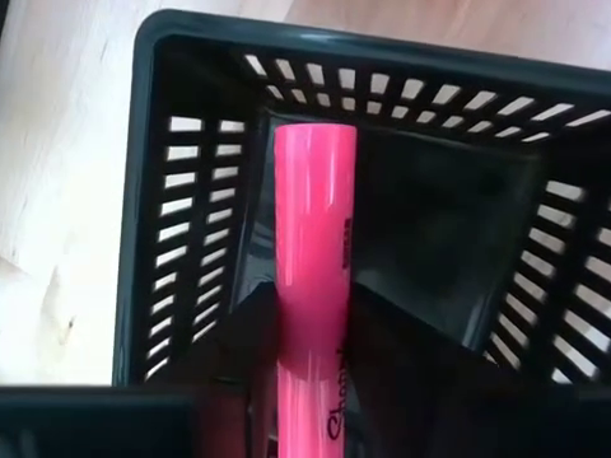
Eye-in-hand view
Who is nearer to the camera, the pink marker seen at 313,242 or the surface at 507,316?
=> The closer one is the pink marker seen at 313,242.
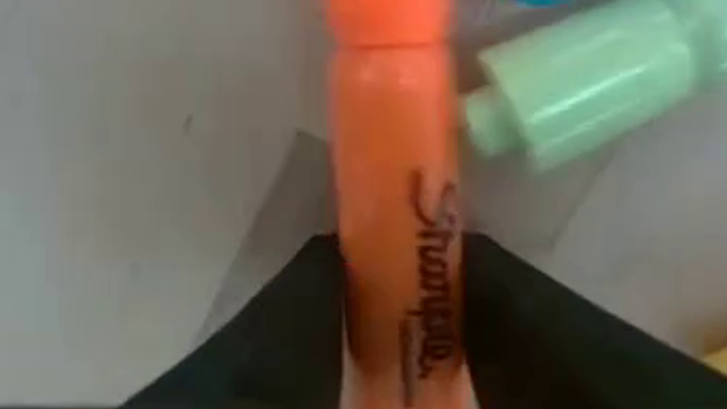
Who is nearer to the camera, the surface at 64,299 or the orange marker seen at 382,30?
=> The closer one is the orange marker seen at 382,30.
